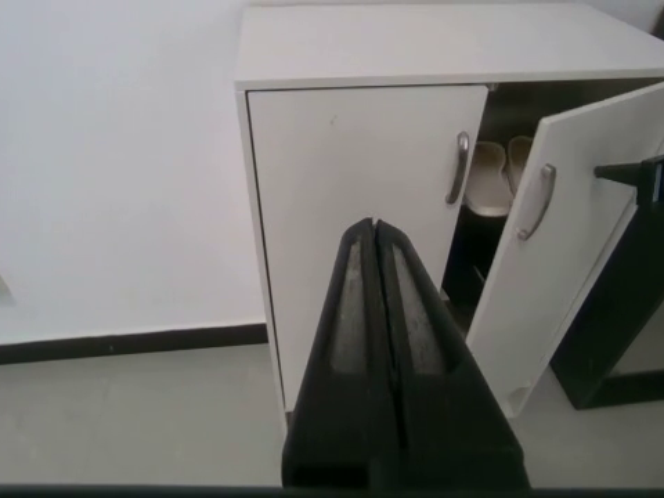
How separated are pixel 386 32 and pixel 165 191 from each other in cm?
51.9

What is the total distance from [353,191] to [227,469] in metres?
0.742

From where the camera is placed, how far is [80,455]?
3.240 feet

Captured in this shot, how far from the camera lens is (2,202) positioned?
844 millimetres

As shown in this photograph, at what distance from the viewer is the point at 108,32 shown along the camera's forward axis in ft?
2.237

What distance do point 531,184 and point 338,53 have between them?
0.845 ft

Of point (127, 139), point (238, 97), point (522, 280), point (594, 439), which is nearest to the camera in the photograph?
point (238, 97)

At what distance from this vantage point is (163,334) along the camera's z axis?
1.126 m

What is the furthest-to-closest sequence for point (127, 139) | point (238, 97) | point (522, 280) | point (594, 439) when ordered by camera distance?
point (594, 439) > point (127, 139) > point (522, 280) > point (238, 97)

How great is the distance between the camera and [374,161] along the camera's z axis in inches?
20.67

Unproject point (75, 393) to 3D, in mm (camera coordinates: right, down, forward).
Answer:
(-620, 350, 1085)

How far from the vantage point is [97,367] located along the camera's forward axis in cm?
113.0

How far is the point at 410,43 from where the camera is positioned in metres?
0.536

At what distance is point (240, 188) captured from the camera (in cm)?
87.3

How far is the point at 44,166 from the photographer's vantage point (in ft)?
2.653

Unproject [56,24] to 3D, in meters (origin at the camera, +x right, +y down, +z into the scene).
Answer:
(-0.406, -0.331, 0.666)

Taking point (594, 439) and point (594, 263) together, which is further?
point (594, 439)

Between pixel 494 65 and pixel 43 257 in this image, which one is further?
pixel 43 257

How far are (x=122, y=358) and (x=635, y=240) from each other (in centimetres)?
121.1

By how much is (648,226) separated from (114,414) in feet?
3.994

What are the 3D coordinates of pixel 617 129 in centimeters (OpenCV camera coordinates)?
(32.6, -13.6, 50.7)

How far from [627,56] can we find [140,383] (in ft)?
3.773

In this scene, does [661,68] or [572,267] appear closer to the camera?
[661,68]
